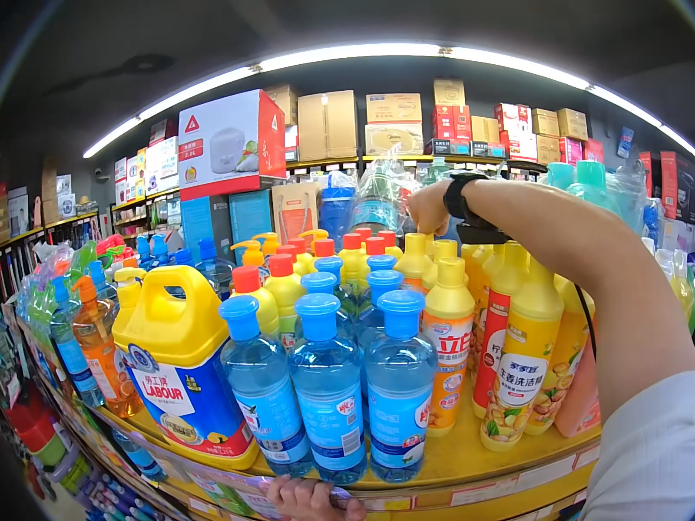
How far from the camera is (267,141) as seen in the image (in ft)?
2.184

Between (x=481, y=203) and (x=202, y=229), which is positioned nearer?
(x=481, y=203)

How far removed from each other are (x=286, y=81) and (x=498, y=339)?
226.7cm

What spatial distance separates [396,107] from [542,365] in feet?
7.365

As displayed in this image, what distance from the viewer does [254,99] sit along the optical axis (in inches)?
22.52

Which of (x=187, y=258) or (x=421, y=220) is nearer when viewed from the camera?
(x=421, y=220)

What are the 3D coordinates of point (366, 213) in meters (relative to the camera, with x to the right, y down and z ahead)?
(0.042, -0.105, 0.585)

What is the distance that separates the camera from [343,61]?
159.9 cm

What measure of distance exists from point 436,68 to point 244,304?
2.336 meters

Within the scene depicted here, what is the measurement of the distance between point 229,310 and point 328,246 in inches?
7.92

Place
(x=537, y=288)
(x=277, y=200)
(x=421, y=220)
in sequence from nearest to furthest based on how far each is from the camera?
(x=537, y=288) → (x=421, y=220) → (x=277, y=200)

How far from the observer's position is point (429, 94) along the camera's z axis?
6.359 ft

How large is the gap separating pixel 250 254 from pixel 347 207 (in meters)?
0.319

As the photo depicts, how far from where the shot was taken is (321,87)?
1846 millimetres

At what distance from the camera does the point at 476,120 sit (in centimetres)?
206.4

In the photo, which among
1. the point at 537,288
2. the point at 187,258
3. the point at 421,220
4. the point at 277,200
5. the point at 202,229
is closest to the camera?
the point at 537,288

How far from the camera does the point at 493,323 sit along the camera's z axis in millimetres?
272

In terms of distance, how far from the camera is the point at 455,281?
0.241m

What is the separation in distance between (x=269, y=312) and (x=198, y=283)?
8.0 cm

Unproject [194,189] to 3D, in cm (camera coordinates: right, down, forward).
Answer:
(-43.1, -19.9, 64.2)

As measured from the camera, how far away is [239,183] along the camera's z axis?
2.027ft

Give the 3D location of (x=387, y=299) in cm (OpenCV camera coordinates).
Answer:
(3.0, 3.0, 19.9)

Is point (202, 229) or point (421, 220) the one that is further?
point (202, 229)
